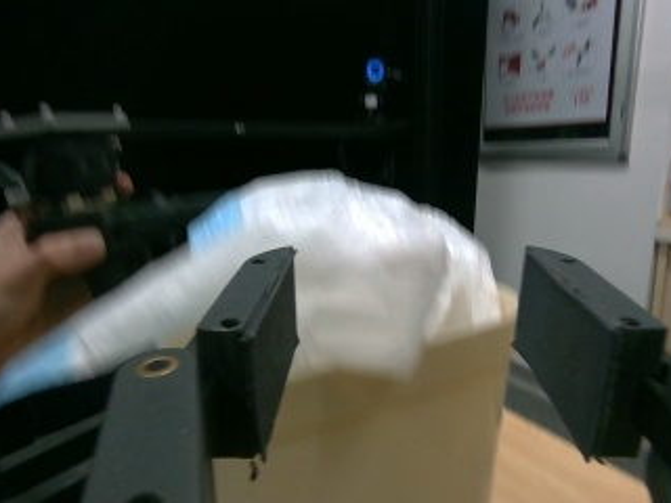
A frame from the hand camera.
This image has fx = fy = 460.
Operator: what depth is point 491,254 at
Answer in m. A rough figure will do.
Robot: Approximately 1.82 metres
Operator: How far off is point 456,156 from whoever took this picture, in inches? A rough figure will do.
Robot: Approximately 63 inches
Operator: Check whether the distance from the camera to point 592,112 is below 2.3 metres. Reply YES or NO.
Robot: YES
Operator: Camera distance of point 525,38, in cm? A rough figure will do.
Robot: Approximately 153 centimetres
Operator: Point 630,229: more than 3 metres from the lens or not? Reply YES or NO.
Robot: NO
